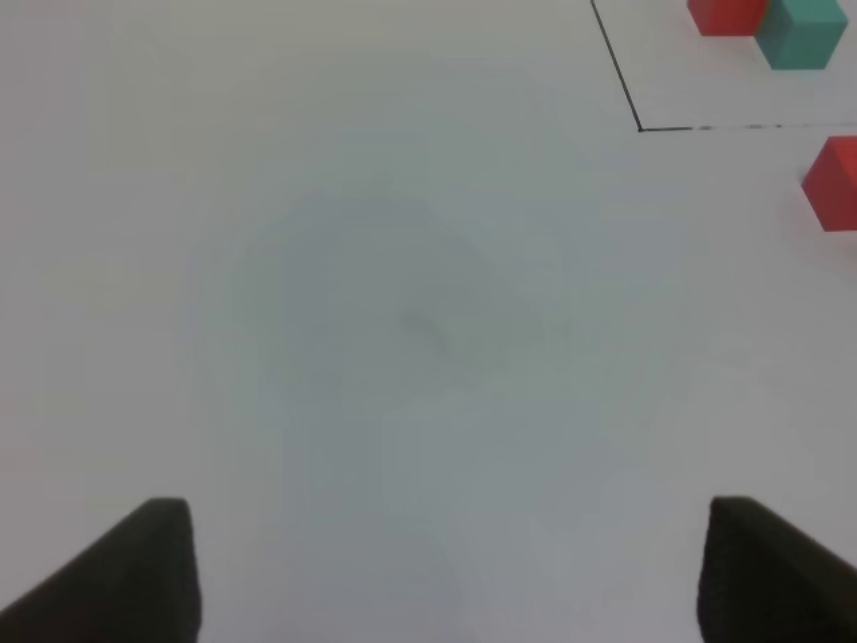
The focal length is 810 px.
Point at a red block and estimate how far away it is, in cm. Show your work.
Pixel: (832, 180)
Endpoints: (829, 138), (829, 231)
Apparent size = 231 - 138 = 93 px
Actual size ~ 4.9 cm
Depth = focal length * actual size / apparent size = 810 * 4.9 / 93 = 42.7 cm
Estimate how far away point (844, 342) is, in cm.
39.9
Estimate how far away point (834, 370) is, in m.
0.390
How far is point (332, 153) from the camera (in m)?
0.466
